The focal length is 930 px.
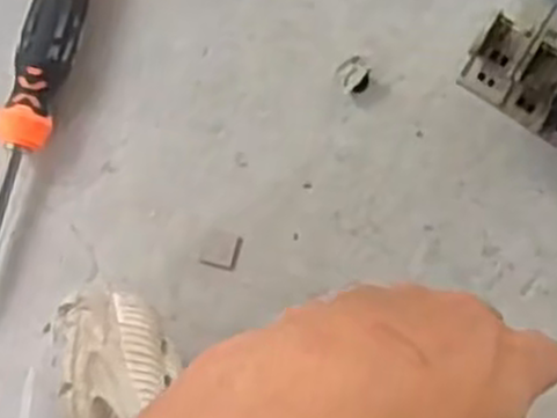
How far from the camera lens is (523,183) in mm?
495

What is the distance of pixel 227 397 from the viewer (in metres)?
0.24

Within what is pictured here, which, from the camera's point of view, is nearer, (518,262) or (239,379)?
(239,379)

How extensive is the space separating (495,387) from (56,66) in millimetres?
334

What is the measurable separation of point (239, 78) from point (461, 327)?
10.76 inches

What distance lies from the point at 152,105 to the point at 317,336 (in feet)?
0.97

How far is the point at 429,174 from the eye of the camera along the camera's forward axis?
0.50 m

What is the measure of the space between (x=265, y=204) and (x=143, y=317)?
0.354 feet

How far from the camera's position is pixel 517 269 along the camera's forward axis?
1.594 feet

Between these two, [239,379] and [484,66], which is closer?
[239,379]

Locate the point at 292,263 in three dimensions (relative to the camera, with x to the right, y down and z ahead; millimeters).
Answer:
(8, 29, 501)

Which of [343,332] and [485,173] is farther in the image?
[485,173]

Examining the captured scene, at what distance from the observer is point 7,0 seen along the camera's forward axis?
538 millimetres

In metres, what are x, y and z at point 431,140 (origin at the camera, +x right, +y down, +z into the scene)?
(0.084, -0.037, 0.505)

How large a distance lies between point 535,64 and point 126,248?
0.23 meters

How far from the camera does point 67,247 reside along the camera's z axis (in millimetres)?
509

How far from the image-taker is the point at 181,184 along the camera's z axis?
20.13 inches

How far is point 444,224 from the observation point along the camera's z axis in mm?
497

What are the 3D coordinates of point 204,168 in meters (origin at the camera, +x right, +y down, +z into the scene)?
(-0.040, -0.022, 0.513)

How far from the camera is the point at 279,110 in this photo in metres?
0.52

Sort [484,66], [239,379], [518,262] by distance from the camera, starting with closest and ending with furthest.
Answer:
1. [239,379]
2. [484,66]
3. [518,262]

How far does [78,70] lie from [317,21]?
0.448ft

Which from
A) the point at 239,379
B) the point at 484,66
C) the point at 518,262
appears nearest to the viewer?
the point at 239,379
